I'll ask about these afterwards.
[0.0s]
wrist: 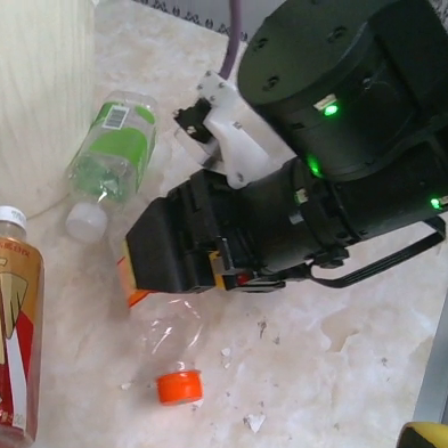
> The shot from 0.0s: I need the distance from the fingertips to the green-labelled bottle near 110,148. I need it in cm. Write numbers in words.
thirty-three centimetres
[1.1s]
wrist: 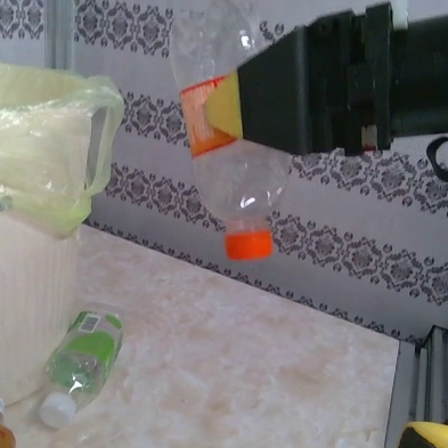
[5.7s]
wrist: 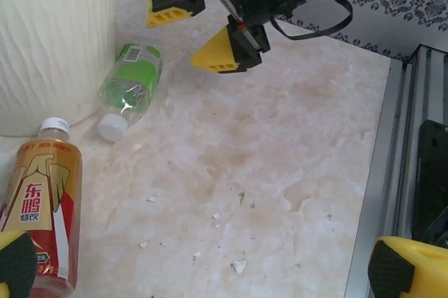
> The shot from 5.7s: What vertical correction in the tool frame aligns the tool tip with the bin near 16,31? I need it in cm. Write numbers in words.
up: two centimetres
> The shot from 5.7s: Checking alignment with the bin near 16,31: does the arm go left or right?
left
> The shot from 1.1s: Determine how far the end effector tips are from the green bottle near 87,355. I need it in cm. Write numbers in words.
thirty-eight centimetres
